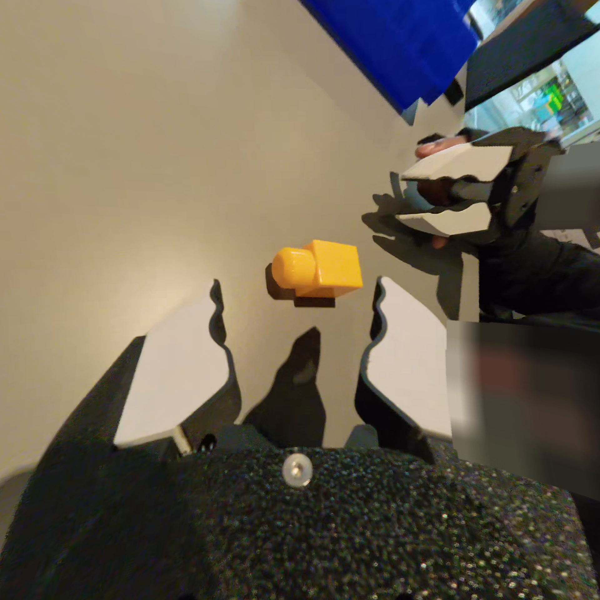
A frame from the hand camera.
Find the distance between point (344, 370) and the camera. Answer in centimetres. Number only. 18.7
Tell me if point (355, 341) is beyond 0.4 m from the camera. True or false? False
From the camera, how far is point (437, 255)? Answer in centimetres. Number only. 31.1
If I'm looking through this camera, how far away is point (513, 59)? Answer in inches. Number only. 28.2
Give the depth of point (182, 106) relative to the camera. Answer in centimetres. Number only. 17.6
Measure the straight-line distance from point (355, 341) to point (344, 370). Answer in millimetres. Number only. 26
